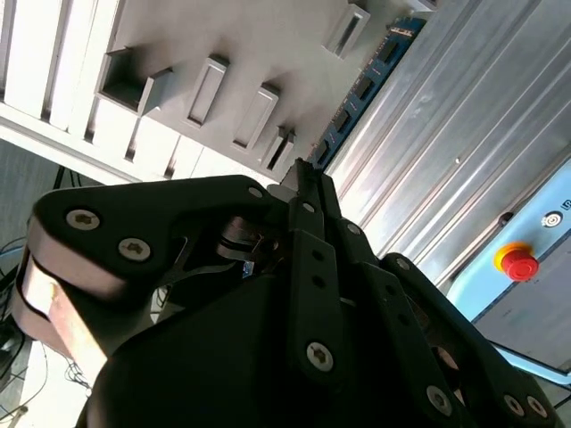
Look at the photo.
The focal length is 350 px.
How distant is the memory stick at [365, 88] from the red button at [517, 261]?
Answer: About 25.9 cm.
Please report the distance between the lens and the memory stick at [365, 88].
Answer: About 16.6 cm.
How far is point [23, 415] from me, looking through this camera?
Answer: About 177.8 cm.
